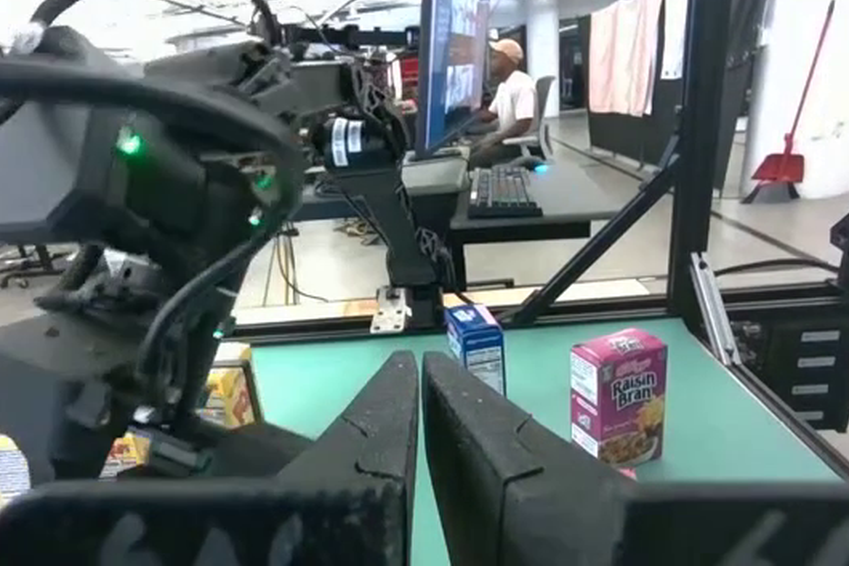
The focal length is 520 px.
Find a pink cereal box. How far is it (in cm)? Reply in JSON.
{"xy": [617, 363], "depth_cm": 44.6}
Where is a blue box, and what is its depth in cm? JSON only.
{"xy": [474, 332], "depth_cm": 52.6}
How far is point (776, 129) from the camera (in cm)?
360.9
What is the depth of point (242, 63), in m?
0.26
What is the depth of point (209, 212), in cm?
23.8
